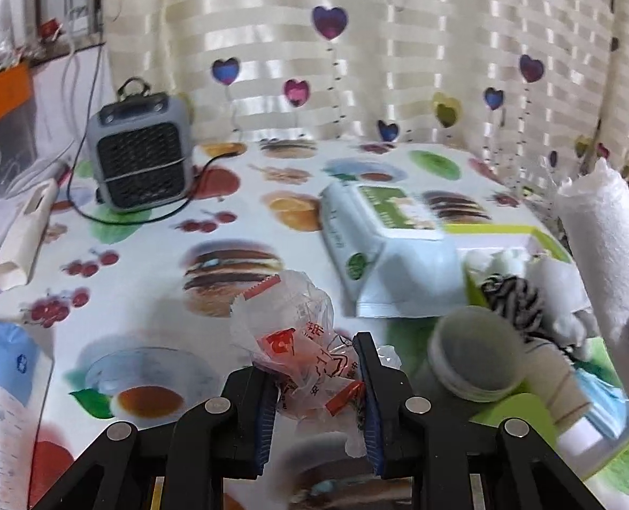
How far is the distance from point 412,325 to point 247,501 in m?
0.192

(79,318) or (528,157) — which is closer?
(79,318)

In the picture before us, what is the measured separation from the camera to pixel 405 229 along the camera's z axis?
0.255m

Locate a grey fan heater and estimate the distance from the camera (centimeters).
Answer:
(140, 151), 30.5 centimeters

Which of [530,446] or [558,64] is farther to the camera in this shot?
[558,64]

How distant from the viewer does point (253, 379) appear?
8.9 centimetres

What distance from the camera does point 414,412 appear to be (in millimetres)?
73

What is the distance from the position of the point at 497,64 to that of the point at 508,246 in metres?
0.386

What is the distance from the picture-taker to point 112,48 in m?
0.374

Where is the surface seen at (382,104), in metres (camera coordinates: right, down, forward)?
(0.127, -0.282, 0.563)

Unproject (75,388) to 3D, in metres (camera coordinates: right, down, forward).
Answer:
(-0.187, 0.104, 0.192)

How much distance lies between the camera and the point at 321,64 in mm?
509

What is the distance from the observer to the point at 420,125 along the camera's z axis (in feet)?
2.003

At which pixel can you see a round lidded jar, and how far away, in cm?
(475, 354), 18.5 cm

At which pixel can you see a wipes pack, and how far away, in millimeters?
(384, 236), 248 millimeters

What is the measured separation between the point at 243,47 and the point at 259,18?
0.054m

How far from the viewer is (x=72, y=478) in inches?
1.76

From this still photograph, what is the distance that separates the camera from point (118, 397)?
0.196 m

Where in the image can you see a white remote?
(25, 236)

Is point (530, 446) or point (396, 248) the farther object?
point (396, 248)

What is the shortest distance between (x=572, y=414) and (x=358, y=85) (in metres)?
0.580
